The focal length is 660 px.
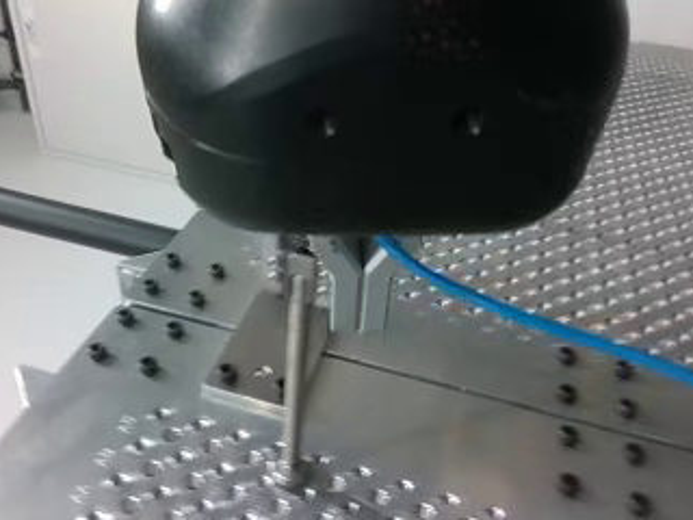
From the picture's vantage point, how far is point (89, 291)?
57.68 inches

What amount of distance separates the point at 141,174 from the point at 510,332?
5.373 ft

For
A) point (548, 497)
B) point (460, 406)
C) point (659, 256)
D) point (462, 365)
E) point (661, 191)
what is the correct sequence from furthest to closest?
point (661, 191)
point (659, 256)
point (462, 365)
point (460, 406)
point (548, 497)

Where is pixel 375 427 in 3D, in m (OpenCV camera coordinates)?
(0.014, 0.083, 0.326)

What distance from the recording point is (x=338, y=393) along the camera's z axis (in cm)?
34.2

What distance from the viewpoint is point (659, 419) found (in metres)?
0.350

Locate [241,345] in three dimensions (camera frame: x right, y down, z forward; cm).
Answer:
(-5.8, 4.7, 35.7)

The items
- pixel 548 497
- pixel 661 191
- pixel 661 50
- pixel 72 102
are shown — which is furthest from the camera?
pixel 72 102

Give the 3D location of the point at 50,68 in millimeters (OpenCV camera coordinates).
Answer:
(-785, -510, 1726)

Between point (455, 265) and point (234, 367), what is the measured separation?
0.587ft

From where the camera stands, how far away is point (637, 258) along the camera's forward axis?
474 mm

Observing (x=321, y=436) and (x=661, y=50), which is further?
(x=661, y=50)

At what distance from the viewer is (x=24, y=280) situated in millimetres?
1477

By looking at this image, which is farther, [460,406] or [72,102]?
[72,102]

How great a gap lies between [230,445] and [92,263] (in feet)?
4.455

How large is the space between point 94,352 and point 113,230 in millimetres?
175

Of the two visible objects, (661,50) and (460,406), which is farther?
(661,50)

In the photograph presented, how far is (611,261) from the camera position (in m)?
0.469

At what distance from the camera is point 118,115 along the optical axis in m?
1.761

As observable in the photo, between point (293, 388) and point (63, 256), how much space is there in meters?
1.452

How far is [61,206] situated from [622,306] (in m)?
0.410

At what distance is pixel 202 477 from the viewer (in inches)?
11.50

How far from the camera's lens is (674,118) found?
69.6cm
